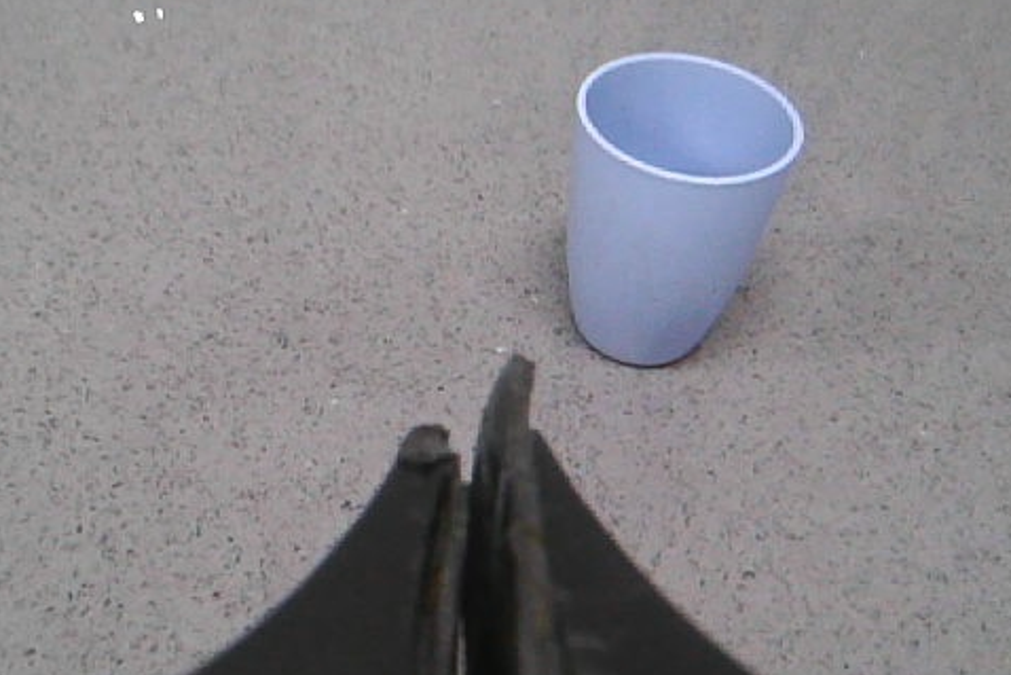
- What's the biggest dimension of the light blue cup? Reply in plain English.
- The real-world length of the light blue cup comes to approximately 117mm.
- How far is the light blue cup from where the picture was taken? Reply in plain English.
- From the viewpoint of this photo, the light blue cup is 409mm away.
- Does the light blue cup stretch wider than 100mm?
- no
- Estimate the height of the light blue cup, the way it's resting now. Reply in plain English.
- As it sits, the light blue cup is 105mm tall.
